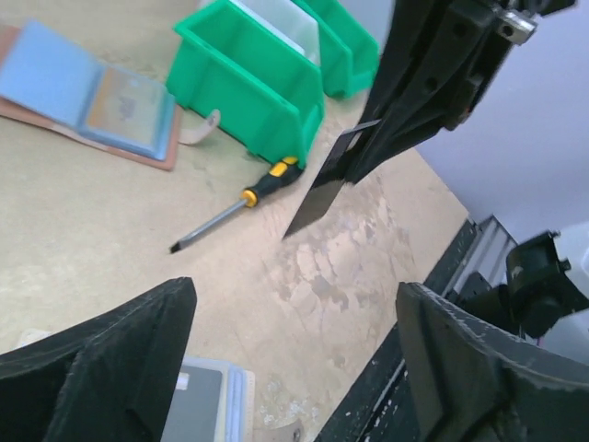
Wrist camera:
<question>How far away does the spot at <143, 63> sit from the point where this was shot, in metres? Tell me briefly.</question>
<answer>The depth of the spot at <143, 63> is 0.443 m.</answer>
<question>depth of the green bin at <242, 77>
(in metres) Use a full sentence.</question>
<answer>The distance between the camera and the green bin at <242, 77> comes out to 0.390 m.</answer>
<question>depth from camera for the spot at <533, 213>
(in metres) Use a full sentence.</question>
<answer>From where the picture was taken, the spot at <533, 213> is about 0.681 m away.</answer>
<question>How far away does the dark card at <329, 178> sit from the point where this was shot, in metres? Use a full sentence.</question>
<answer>The dark card at <329, 178> appears at a camera distance of 0.265 m.</answer>
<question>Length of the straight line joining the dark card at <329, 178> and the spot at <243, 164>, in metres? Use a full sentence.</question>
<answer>As the crow flies, the dark card at <329, 178> to the spot at <243, 164> is 0.196 m.</answer>
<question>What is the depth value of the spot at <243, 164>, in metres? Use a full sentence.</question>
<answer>In this image, the depth of the spot at <243, 164> is roughly 0.441 m.</answer>
